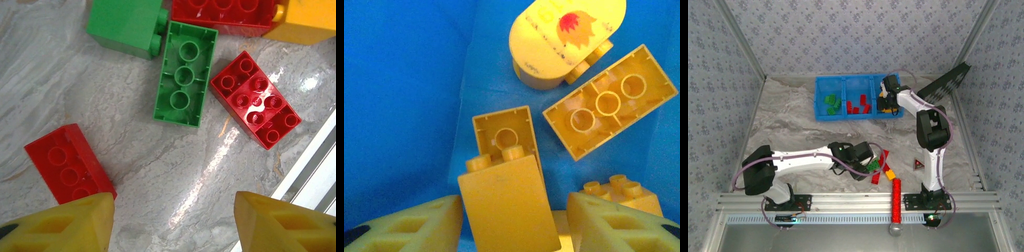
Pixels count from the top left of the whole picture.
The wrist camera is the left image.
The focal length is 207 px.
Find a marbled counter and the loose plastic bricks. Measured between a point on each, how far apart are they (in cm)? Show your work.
Marbled counter: at (68, 79), depth ≈ 15.3 cm
Loose plastic bricks: at (184, 74), depth ≈ 14.2 cm
Difference across the image ≈ 8.6 cm
Depth difference = 15.3 - 14.2 = 1.1 cm
Total distance = sqrt(difference across the image^2 + depth difference^2) = sqrt(8.6^2 + 1.1^2) = 8.7 cm
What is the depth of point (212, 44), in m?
0.132
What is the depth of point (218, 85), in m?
0.139
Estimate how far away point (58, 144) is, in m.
0.137
